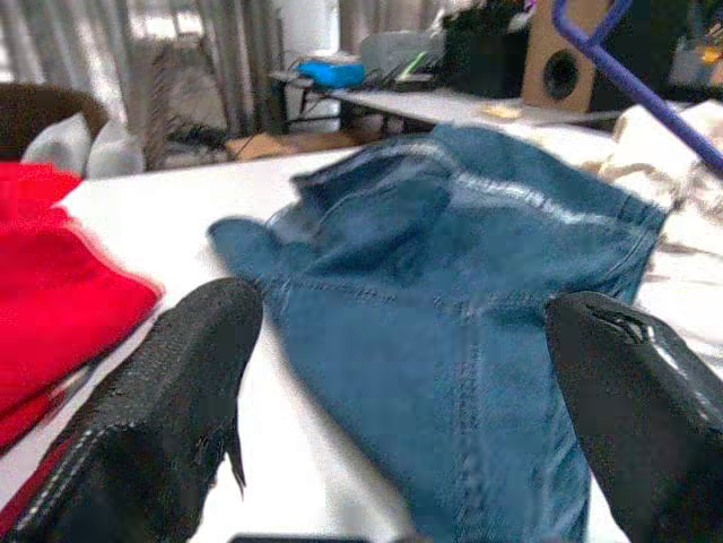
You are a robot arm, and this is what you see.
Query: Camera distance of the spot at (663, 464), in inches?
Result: 2.5 inches.
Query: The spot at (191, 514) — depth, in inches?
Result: 2.7 inches.
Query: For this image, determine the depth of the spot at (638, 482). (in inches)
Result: 2.7 inches.
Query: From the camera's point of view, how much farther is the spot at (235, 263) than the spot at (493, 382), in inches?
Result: 5.5 inches.
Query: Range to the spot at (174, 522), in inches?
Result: 2.6 inches.
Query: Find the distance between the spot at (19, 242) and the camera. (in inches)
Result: 10.6 inches.
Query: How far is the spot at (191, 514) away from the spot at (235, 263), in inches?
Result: 12.7 inches.
